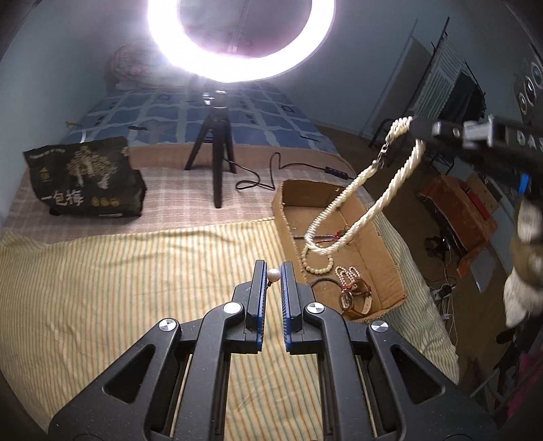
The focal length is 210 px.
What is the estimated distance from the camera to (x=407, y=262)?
1.331 ft

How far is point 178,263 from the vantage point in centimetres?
27.7

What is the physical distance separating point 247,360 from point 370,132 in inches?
93.54

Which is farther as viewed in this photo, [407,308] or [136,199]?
[407,308]

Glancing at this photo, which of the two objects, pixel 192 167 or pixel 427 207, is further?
pixel 427 207

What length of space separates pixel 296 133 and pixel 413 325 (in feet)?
2.312

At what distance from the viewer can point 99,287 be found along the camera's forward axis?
0.206 m

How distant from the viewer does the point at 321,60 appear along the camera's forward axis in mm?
1314

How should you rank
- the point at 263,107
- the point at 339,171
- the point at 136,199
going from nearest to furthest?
the point at 136,199 < the point at 339,171 < the point at 263,107

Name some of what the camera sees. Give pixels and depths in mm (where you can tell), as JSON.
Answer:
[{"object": "watch", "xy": [355, 299], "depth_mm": 306}, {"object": "cardboard box", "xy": [282, 217], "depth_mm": 316}, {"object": "bead bracelet", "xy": [317, 263]}, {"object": "twisted pearl necklace", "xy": [360, 193]}, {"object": "striped bedcover", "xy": [119, 271], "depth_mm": 234}]

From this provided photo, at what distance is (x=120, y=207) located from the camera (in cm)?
27.5

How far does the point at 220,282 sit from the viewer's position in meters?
0.280

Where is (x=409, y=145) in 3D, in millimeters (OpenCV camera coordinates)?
(1300, -651, 1600)

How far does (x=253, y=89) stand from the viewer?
1050mm

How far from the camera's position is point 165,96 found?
71.6cm

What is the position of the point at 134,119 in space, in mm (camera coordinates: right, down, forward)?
(-453, -311, 533)

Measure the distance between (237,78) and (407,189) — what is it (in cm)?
171.5

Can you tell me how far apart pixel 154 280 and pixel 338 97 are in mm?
1955
